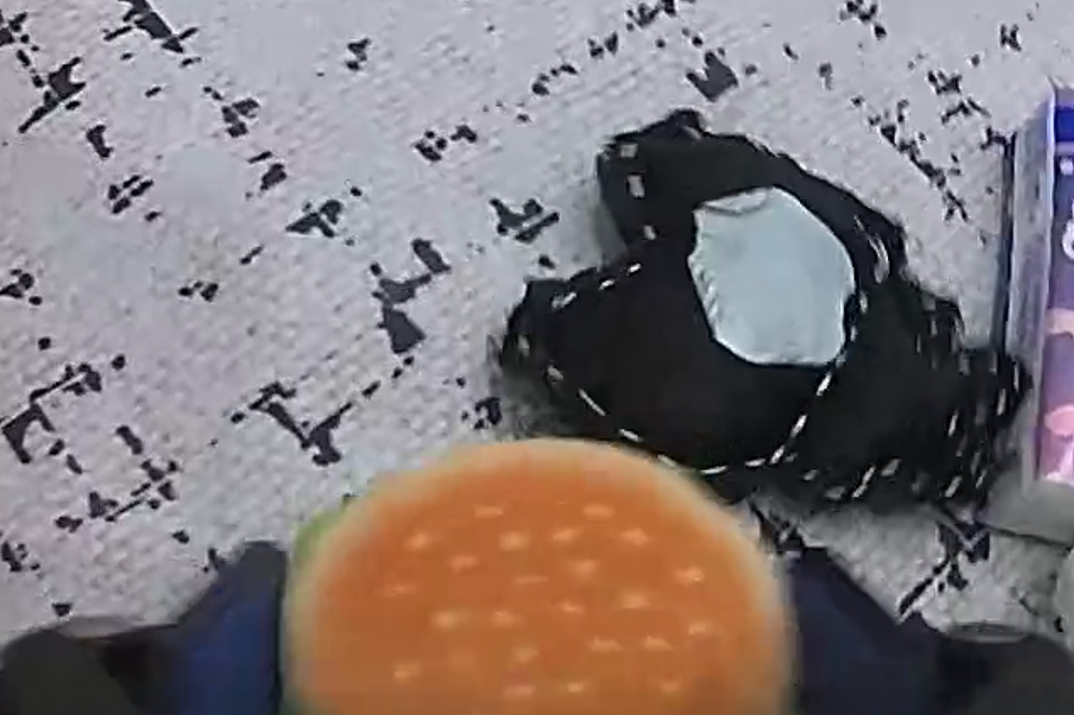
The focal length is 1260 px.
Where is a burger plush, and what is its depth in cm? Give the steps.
Position in the image: (533, 643)
Edges: (283, 652), (795, 652)
Size in the image = 795 − 283 = 512 px
Actual size ≈ 5.0 cm
Depth = focal length × actual size ÷ size in the image = 1260 × 5.0 ÷ 512 = 12.3 cm
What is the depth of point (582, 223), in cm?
19.0
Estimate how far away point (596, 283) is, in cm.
16.8
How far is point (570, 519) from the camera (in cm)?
12.1
